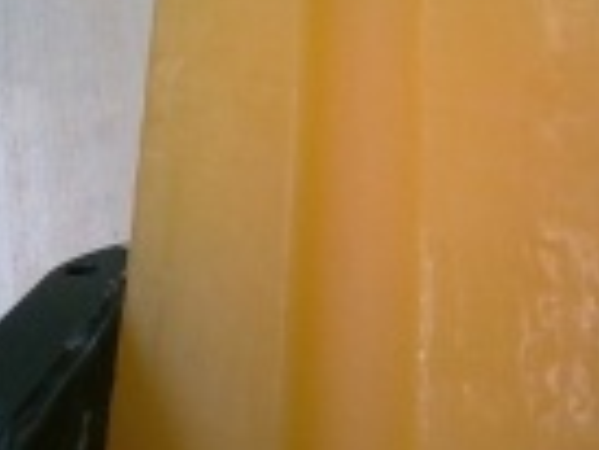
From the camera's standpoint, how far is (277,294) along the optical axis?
0.077 m

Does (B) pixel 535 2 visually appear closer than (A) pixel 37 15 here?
Yes

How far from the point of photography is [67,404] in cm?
7.2

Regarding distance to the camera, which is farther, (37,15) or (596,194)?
(37,15)

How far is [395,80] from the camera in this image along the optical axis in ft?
0.260

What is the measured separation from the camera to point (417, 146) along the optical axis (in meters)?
0.077

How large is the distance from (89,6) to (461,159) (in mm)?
172

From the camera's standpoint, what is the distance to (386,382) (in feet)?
0.242

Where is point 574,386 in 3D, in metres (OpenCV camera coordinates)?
(0.021, 0.013, 0.072)

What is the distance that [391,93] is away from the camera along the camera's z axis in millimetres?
79

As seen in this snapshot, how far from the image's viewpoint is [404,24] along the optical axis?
8.0 cm

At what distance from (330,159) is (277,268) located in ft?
0.033

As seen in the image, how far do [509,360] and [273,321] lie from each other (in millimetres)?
19

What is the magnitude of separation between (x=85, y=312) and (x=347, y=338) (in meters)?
0.022

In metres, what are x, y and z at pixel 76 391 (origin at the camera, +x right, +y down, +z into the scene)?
(-0.016, 0.012, 0.073)

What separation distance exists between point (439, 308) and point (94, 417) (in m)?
0.028

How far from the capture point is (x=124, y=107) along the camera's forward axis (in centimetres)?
22.3

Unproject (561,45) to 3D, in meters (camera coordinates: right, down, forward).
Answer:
(0.022, -0.015, 0.078)

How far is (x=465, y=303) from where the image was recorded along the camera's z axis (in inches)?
2.90
